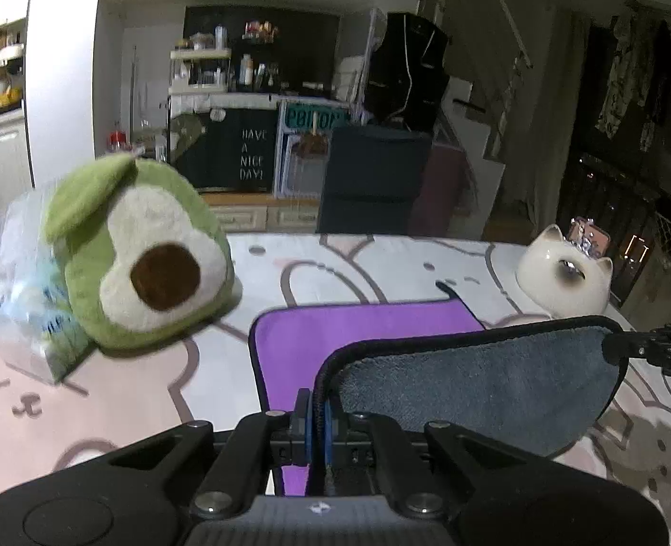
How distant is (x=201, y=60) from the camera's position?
159.4 cm

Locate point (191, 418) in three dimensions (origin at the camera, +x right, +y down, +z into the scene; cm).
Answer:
(-11.7, 11.6, 25.7)

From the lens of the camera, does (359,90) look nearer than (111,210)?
No

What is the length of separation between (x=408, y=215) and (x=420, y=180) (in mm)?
144

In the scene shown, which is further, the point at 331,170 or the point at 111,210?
the point at 331,170

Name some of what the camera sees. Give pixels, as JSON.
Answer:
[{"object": "clear plastic bag", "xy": [24, 320]}]

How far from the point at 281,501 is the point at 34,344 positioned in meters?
0.30

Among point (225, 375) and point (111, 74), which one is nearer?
point (225, 375)

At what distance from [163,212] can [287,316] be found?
0.17 m

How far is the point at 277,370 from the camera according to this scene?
313mm

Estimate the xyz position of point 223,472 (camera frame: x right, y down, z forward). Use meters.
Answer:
(-0.024, 0.041, 0.064)

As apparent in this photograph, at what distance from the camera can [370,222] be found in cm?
130.1

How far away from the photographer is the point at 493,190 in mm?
2393

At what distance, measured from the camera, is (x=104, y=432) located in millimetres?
222

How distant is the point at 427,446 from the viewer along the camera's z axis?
8.8 centimetres

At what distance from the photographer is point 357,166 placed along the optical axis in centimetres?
114.5

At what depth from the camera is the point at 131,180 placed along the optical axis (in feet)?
0.94

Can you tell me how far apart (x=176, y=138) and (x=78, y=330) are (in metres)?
1.80
